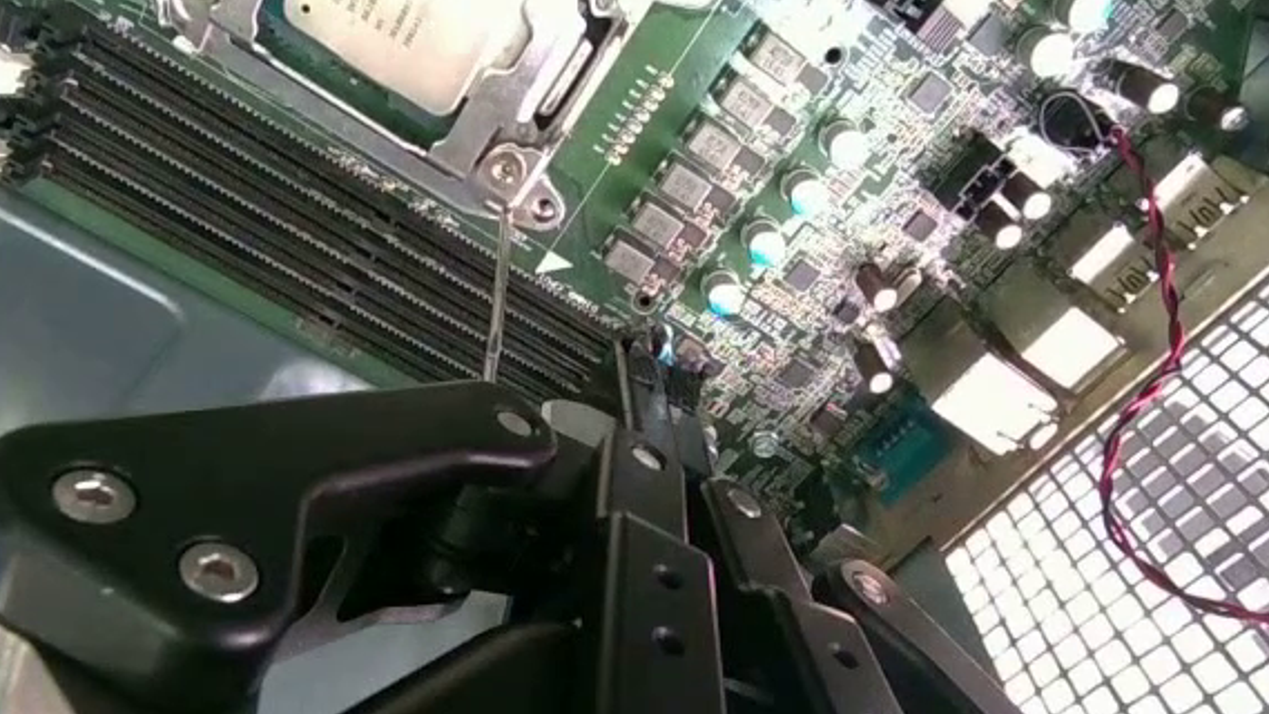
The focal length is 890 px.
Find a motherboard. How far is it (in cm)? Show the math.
Location: (797, 146)
Edge pixels: (54, 209), (1236, 209)
Size in the image = 1236 - 54 = 1182 px
Actual size ≈ 25.4 cm
Distance = focal length * actual size / size in the image = 890 * 25.4 / 1182 = 19.1 cm
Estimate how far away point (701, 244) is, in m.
0.20
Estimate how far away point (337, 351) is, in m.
0.22
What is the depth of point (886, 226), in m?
0.20
